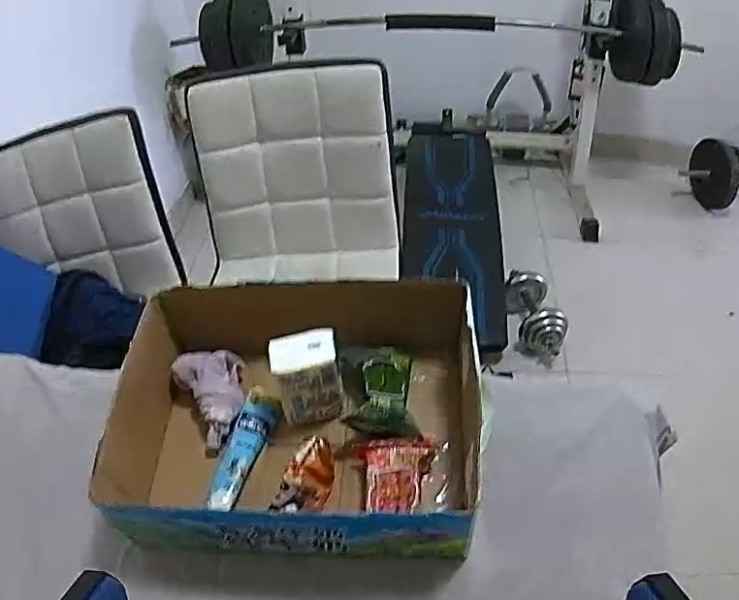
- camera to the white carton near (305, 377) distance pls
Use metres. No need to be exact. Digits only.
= 0.54
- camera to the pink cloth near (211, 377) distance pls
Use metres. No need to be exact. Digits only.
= 0.59
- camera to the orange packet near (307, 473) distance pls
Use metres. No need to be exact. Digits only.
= 0.52
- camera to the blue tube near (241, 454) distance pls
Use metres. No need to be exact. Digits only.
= 0.55
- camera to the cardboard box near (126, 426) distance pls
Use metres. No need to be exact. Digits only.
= 0.52
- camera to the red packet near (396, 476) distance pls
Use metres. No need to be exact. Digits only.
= 0.51
